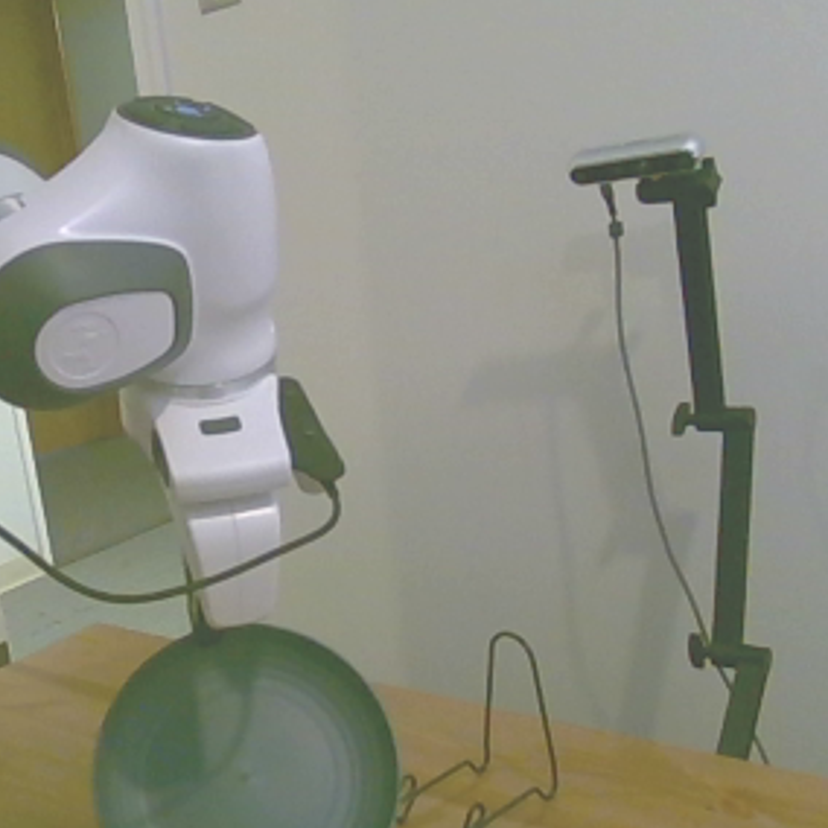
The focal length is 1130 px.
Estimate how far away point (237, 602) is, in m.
0.605
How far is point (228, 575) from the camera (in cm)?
59.5
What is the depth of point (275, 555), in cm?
59.7
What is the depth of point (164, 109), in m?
0.536
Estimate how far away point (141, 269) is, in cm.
51.6
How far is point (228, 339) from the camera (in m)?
0.581
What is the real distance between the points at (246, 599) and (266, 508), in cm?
5.2
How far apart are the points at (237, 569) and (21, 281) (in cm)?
18.9
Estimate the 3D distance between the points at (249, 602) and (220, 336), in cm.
14.2
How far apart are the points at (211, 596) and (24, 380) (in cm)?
15.7
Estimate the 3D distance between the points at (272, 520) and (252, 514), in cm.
1.1
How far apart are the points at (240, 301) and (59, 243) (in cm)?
10.2
